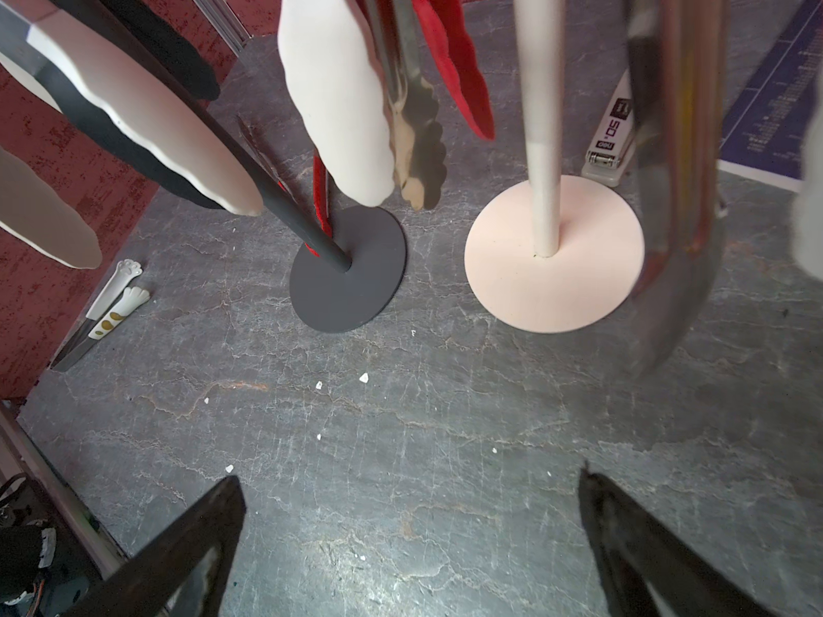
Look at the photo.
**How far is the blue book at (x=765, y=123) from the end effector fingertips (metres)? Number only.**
0.364

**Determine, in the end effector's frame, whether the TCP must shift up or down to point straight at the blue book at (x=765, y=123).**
up

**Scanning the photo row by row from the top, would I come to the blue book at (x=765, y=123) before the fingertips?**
yes

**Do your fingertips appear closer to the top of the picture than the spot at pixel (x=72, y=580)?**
yes

